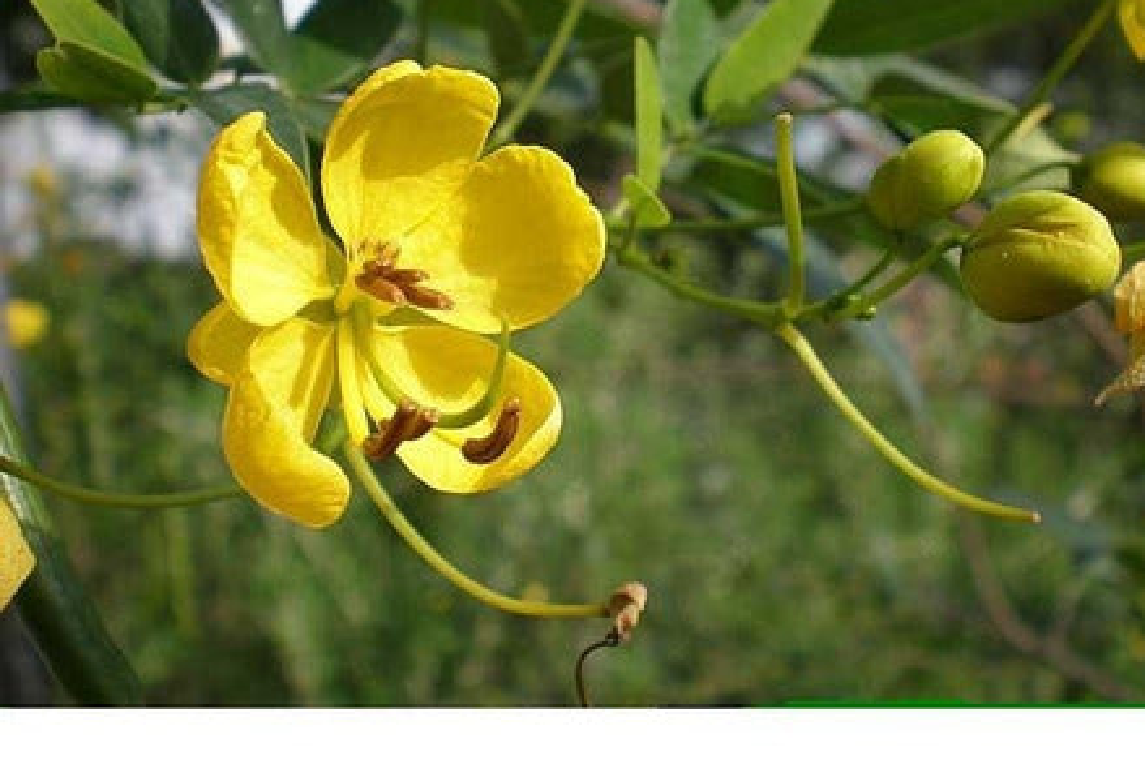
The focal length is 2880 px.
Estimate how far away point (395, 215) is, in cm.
19.6
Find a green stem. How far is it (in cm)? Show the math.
Location: (885, 441)
Edges: (775, 332), (1036, 522)
Size in the image = √((1036 − 775)² + (522 − 332)²) = 323 px
True size ≈ 2.2 cm
Depth = focal length × true size / size in the image = 2880 × 2.2 / 323 = 19.6 cm
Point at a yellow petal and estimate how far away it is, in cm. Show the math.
Location: (259, 225)
Edges: (236, 121), (282, 319)
Size in the image = √((282 − 236)² + (319 − 121)²) = 203 px
True size ≈ 1.3 cm
Depth = focal length × true size / size in the image = 2880 × 1.3 / 203 = 18.4 cm
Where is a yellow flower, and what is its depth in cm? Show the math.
Location: (387, 293)
Edges: (288, 512), (481, 79)
Size in the image = √((481 − 288)² + (512 − 79)²) = 474 px
True size ≈ 3.2 cm
Depth = focal length × true size / size in the image = 2880 × 3.2 / 474 = 19.4 cm
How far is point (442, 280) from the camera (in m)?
0.20
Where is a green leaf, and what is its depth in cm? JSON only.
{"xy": [948, 6], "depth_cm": 24.5}
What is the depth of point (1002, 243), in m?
0.20
